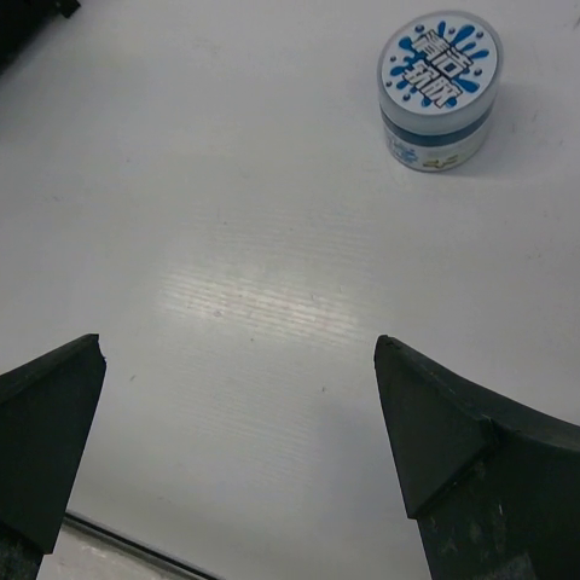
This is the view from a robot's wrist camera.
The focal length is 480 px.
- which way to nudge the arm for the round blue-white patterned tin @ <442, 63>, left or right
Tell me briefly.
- With the gripper as reference, the round blue-white patterned tin @ <442, 63> sits to the right.
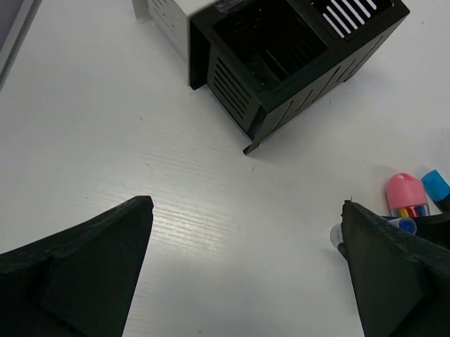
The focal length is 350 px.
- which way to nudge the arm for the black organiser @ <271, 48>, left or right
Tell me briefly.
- With the gripper as reference, the black organiser @ <271, 48> sits to the right.
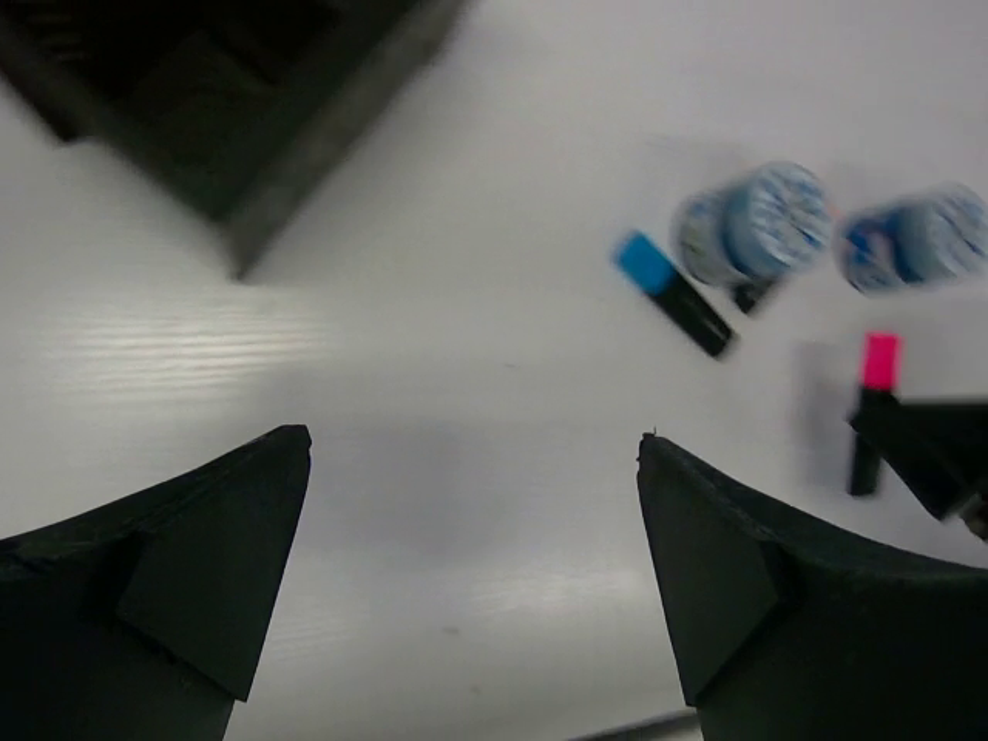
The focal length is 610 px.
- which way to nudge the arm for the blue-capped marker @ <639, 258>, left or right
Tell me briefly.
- With the gripper as reference, the blue-capped marker @ <639, 258> sits to the right.
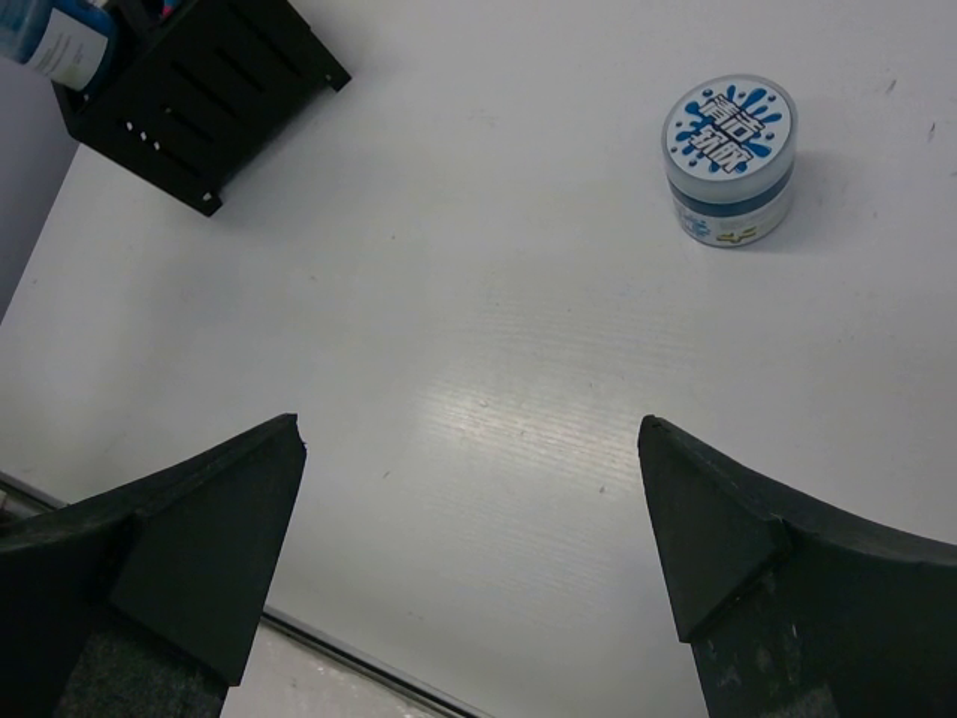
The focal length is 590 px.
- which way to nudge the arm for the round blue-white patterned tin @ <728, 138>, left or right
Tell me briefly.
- With the gripper as reference, the round blue-white patterned tin @ <728, 138> sits to the right.
